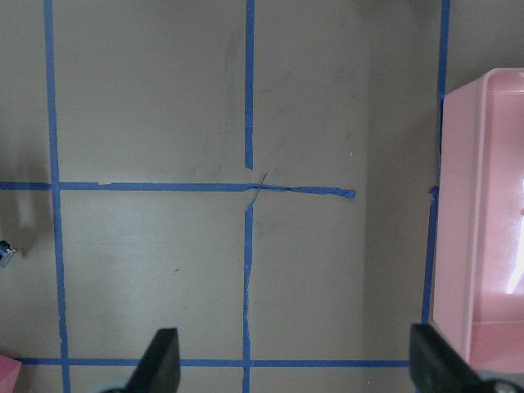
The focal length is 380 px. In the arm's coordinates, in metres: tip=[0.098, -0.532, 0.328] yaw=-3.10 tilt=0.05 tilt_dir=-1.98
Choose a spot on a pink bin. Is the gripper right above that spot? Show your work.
Pink bin: pixel (495, 333)
Going straight down, the gripper lands at: (270, 227)
Error right in the image ~ 0.281 m
Error up in the image ~ -0.143 m
Image right, in the arm's axes = (cos(yaw), sin(yaw)) = (cos(-3.10), sin(-3.10)) = (-0.999, -0.042)
Image up, in the arm's axes = (-sin(yaw), cos(yaw)) = (0.042, -0.999)
Move = error right * image right + error up * image up = 0.281 * (-0.999, -0.042) + (-0.143) * (0.042, -0.999) = (-0.287, 0.131) m
New position = tip + move = (0.098, -0.532) + (-0.287, 0.131) = (-0.189, -0.401) m
Length of the move = sqrt((-0.287)**2 + 0.131**2) = 0.315 m
Lined up (within 0.02 m)? 0.315 >= 0.02, so no
